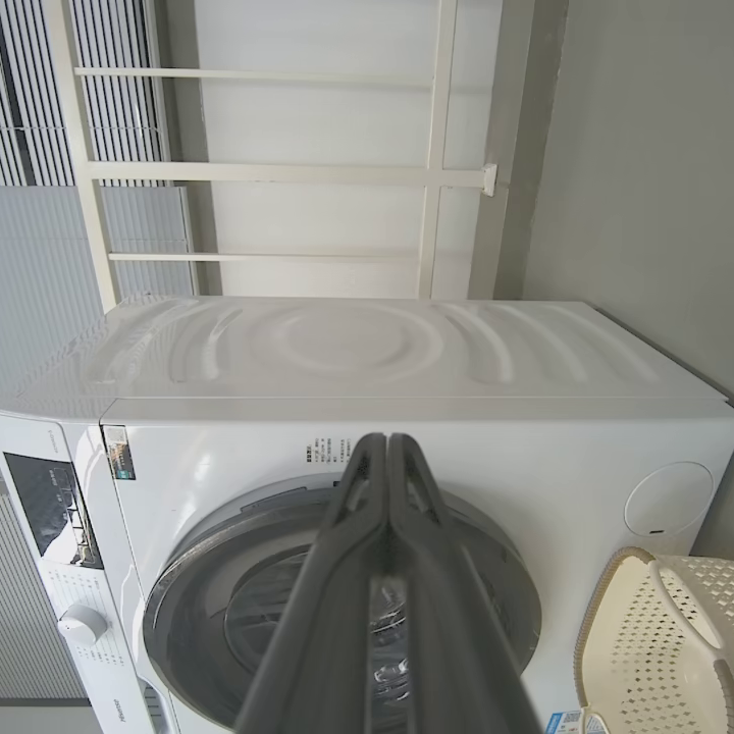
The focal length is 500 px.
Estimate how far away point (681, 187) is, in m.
0.636
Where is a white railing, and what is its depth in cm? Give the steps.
Pixel: (429, 176)
Opposite edges: (70, 155), (443, 140)
Size in the image = sqrt((443 - 70)^2 + (155 - 140)^2) = 373 px
True size ≈ 77.2 cm
Depth = focal length * true size / size in the image = 500 * 77.2 / 373 = 103.5 cm
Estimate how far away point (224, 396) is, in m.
0.521
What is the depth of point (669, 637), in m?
0.596
